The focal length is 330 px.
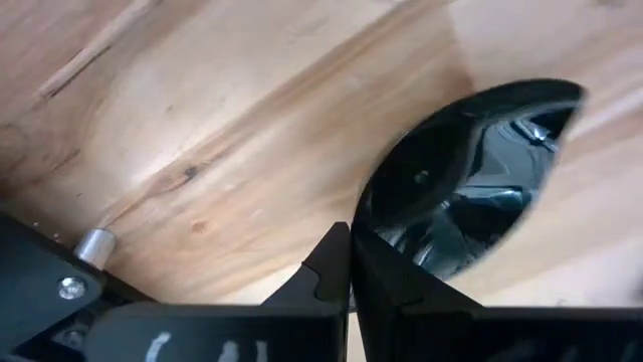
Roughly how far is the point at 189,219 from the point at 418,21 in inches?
4.53

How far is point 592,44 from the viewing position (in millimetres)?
112

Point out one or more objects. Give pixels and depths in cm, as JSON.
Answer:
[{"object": "glossy black leaf-shaped mini plate", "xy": [464, 181], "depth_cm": 12.2}]

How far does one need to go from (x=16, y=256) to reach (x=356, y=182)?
127 millimetres

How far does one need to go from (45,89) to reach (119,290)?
0.091m

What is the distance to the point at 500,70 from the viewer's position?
0.374 feet

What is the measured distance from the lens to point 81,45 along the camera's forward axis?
95 millimetres

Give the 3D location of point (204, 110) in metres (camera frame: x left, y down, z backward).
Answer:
(0.041, -0.025, -0.111)

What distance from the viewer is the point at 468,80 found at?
0.115 meters

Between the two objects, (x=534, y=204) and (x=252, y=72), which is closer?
(x=252, y=72)

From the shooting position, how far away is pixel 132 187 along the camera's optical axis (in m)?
0.126

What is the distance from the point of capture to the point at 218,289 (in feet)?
0.546

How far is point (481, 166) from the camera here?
12.1 cm

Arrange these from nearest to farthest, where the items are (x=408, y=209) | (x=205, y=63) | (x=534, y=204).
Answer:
(x=205, y=63)
(x=408, y=209)
(x=534, y=204)

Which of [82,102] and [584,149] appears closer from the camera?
[82,102]

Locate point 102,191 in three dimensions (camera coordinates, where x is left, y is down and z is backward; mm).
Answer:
(86, 3, -125)

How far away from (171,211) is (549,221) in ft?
0.591

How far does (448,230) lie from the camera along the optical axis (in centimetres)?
12.9
